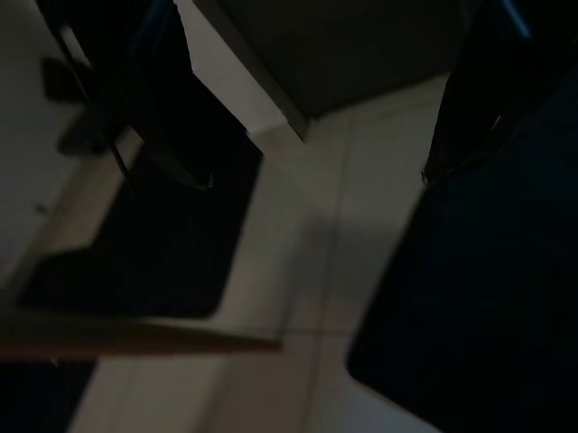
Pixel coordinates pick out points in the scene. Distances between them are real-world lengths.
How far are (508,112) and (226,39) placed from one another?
0.951 meters

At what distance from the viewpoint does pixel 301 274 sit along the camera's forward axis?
82.5 cm

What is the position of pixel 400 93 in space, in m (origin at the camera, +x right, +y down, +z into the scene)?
(0.283, -0.329, 0.900)

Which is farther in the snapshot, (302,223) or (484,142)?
(302,223)

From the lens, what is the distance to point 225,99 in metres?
1.092

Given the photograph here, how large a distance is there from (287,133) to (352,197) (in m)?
0.350

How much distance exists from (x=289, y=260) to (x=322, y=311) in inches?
6.27

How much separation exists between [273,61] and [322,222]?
47.2 cm

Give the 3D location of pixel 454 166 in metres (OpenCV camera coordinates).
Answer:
(0.047, -0.016, 0.100)

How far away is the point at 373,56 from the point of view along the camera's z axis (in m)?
0.858

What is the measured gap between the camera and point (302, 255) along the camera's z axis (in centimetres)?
84.7

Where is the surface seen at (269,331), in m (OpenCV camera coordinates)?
(-0.044, 0.245, 0.802)

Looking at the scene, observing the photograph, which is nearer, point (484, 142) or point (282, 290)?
point (484, 142)

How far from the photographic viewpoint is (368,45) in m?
0.841

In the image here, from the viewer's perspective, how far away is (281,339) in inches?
30.55

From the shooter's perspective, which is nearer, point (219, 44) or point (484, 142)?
point (484, 142)

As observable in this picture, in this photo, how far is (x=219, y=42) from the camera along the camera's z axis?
903 millimetres

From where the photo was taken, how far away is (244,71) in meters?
0.961

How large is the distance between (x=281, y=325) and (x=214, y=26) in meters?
0.733

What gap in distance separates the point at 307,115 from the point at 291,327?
63.0 cm

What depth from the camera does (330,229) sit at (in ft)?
2.744
